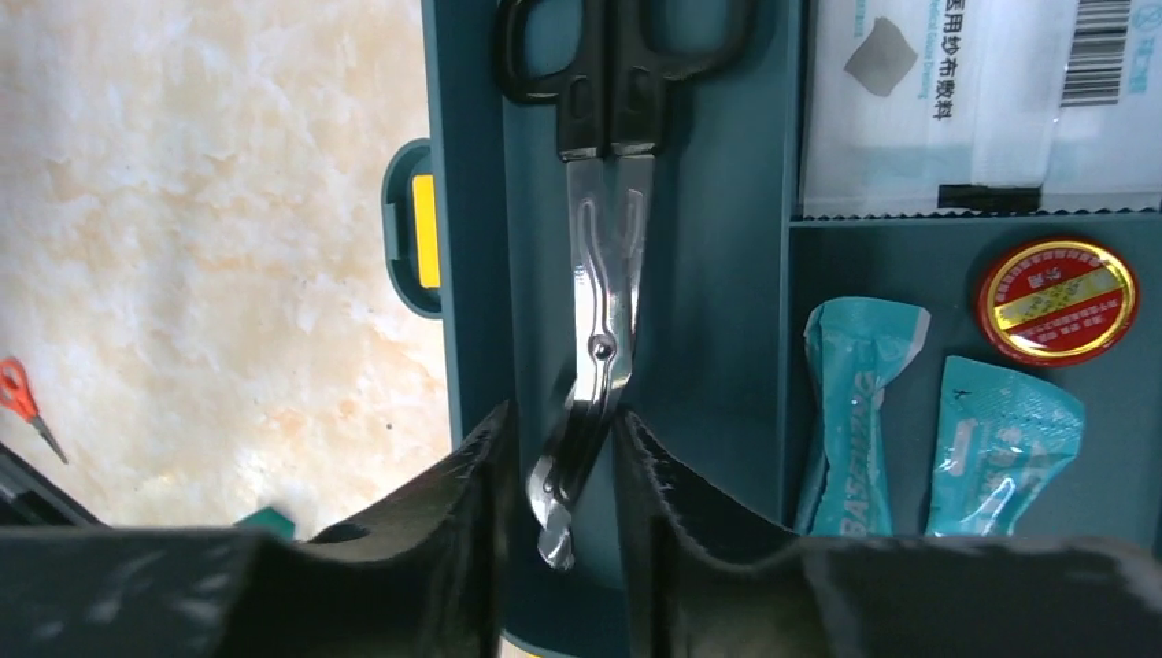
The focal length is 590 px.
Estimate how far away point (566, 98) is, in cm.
14.0
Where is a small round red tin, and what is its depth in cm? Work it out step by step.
Position in the image: (1058, 291)
Endpoints: (1057, 239), (1057, 365)
Span in pixels = 365 − 239 = 126 px
Physical span ≈ 2.4 cm
Distance from the camera = focal length × physical span ÷ span in pixels = 590 × 2.4 ÷ 126 = 11.2 cm
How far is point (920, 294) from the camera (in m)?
0.12
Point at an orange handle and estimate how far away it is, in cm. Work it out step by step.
Position in the image: (14, 380)
Endpoints: (4, 361), (22, 418)
Span in pixels = √((22 − 4)² + (418 − 361)²) = 60 px
Physical span ≈ 4.6 cm
Distance from the camera = focal length × physical span ÷ span in pixels = 590 × 4.6 ÷ 60 = 45.2 cm
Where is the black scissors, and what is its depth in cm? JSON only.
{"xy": [607, 92], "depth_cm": 13.7}
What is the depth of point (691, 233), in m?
0.14
